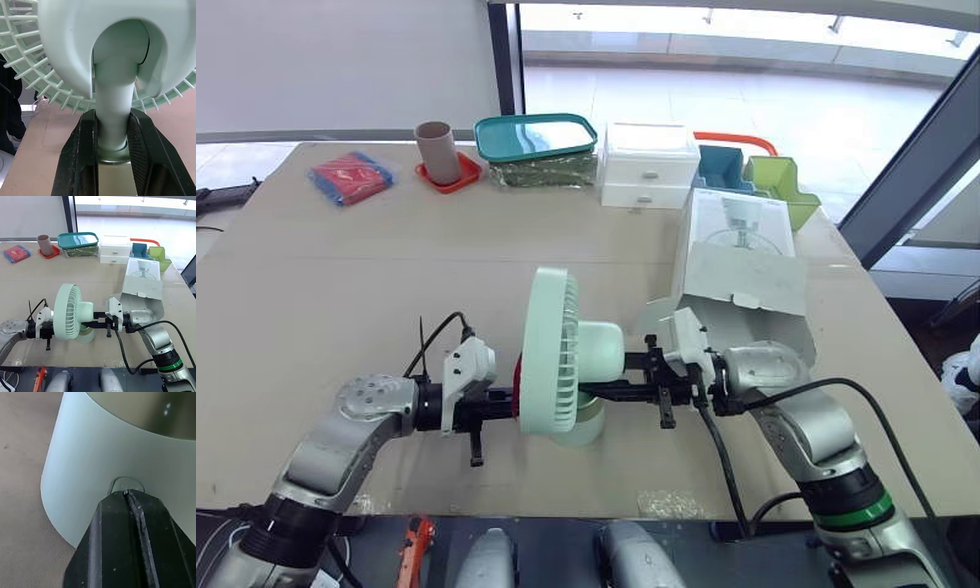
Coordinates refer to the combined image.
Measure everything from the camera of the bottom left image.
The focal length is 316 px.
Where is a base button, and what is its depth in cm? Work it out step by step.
Pixel: (126, 483)
Opposite edges: (110, 485), (141, 483)
Size in the image = sqrt((141 - 110)^2 + (485 - 483)^2) = 31 px
Real size: about 1.0 cm
Depth = focal length * real size / size in the image = 316 * 1.0 / 31 = 10.2 cm
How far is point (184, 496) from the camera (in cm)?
10.8
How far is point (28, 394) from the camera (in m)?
0.192
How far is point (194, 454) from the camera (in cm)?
9.8
